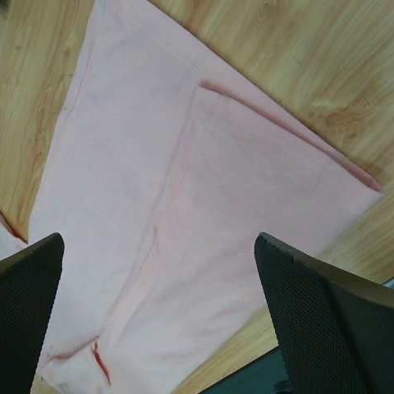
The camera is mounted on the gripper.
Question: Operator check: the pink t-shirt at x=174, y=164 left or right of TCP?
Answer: right

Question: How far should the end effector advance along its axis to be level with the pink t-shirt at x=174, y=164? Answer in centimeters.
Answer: 14.6

